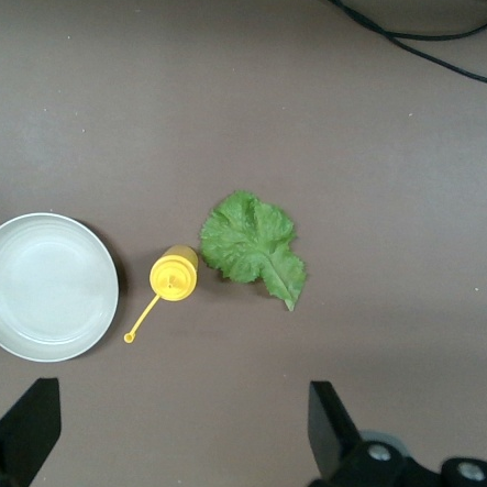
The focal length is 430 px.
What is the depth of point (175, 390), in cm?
58.9
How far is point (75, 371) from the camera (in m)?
0.590
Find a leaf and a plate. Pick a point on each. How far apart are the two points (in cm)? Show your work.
Leaf: at (248, 233), depth ≈ 55.9 cm
Plate: at (43, 286), depth ≈ 57.5 cm
Gap in the image plane ≈ 28.6 cm
Depth gap = 57.5 − 55.9 = 1.6 cm
Distance = √(gap in the image plane² + depth gap²) = √(28.6² + 1.6²) = 28.6 cm
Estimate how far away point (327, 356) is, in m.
0.581
